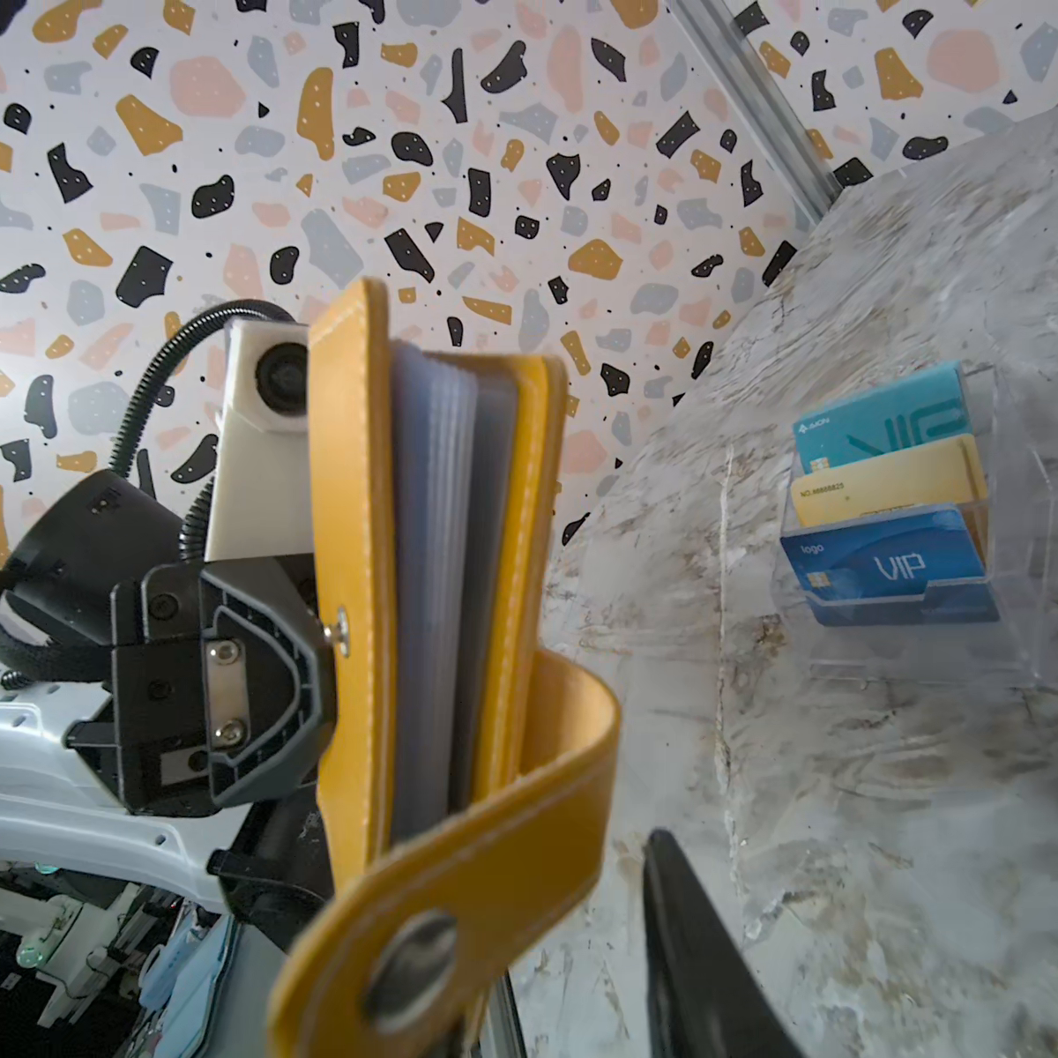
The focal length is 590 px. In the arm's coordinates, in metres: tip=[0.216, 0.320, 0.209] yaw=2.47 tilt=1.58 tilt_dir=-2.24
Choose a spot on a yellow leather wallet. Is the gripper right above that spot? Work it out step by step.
Yellow leather wallet: at (440, 548)
Spot straight below the gripper: (551, 861)
Error right in the image ≈ 0.022 m, ignoring height (the point only appears left of the landing spot because of the viewpoint)
Error up in the image ≈ 0.009 m
Image right, in the arm's axes = (cos(yaw), sin(yaw)) = (cos(2.47), sin(2.47)) = (-0.783, 0.622)
Image up, in the arm's axes = (-sin(yaw), cos(yaw)) = (-0.622, -0.783)
Move = error right × image right + error up × image up = 0.022 × (-0.783, 0.622) + 0.009 × (-0.622, -0.783) = (-0.023, 0.007) m
New position = tip + move = (0.216, 0.320) + (-0.023, 0.007) = (0.193, 0.327) m
Distance to move = √((-0.023)² + 0.007²) = 0.024 m
Lined up (within 0.02 m)? 0.024 ≥ 0.02, so no
